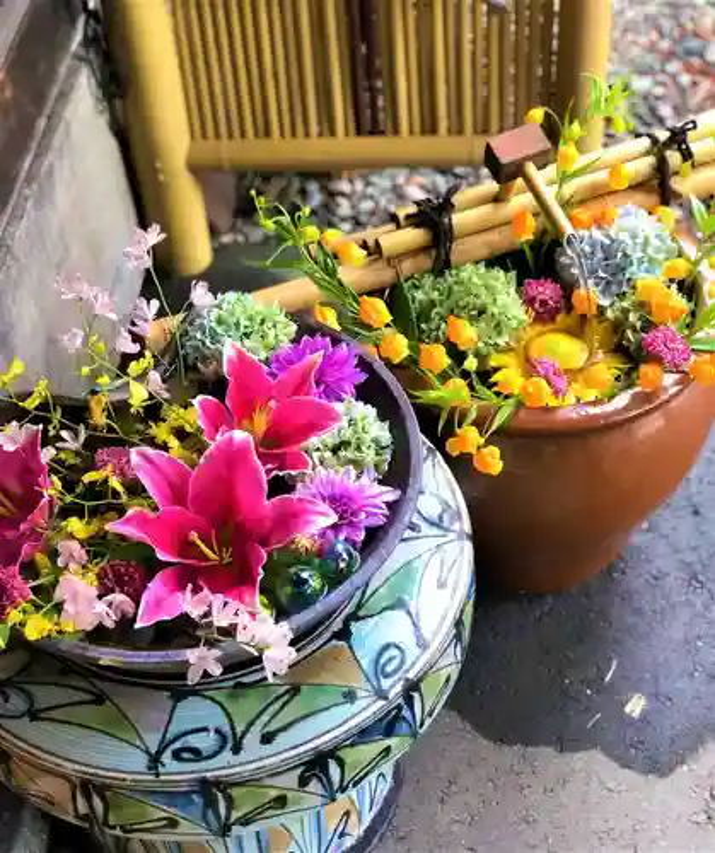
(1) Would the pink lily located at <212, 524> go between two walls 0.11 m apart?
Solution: No.
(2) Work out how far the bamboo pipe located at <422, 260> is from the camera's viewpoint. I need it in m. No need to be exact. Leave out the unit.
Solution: 2.0
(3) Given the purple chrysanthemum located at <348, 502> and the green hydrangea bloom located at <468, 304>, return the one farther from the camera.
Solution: green hydrangea bloom
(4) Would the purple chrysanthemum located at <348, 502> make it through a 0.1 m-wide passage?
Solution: Yes.
